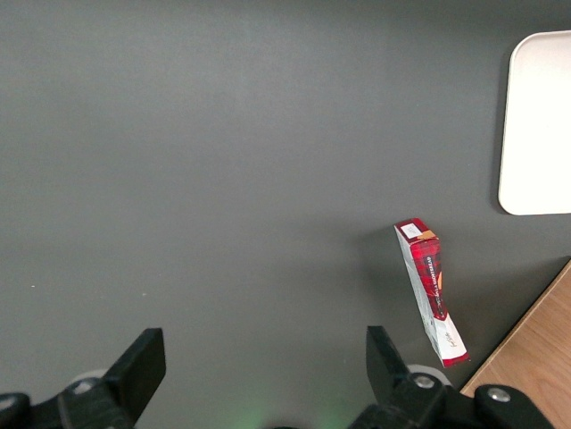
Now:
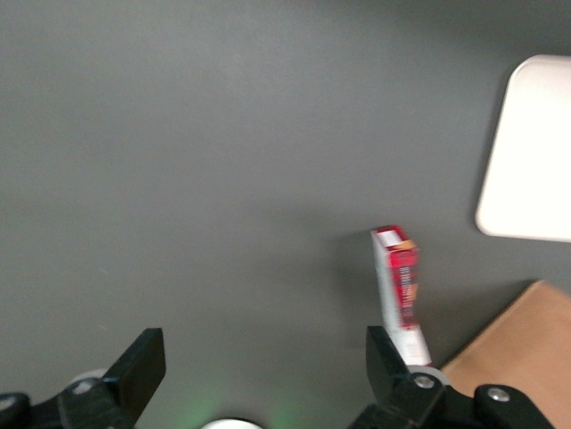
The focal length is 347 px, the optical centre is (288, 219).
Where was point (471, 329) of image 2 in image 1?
[511, 315]
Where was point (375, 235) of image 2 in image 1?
[398, 229]
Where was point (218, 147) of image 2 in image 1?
[235, 164]
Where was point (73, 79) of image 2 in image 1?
[100, 121]
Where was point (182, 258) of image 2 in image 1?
[214, 274]
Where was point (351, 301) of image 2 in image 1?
[382, 299]
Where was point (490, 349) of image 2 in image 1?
[533, 333]
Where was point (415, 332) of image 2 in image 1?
[447, 321]
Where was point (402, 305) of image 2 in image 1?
[433, 294]
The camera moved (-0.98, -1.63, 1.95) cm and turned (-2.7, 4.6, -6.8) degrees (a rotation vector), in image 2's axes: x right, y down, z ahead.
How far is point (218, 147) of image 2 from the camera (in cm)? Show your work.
Match in image 1: (235, 164)
Lens distortion: small
Without the rotation = (235, 164) rotated by (2.7, -4.6, 6.8) degrees = (214, 138)
Disparity in y = 138 - 147 = -9 px, too small to triangulate
Depth by eye ≈ 53.3 cm
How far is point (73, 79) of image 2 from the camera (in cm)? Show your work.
Match in image 1: (100, 121)
Lens distortion: small
Without the rotation = (100, 121) rotated by (2.7, -4.6, 6.8) degrees = (74, 73)
Disparity in y = 73 - 79 = -6 px, too small to triangulate
Depth by eye ≈ 50.5 cm
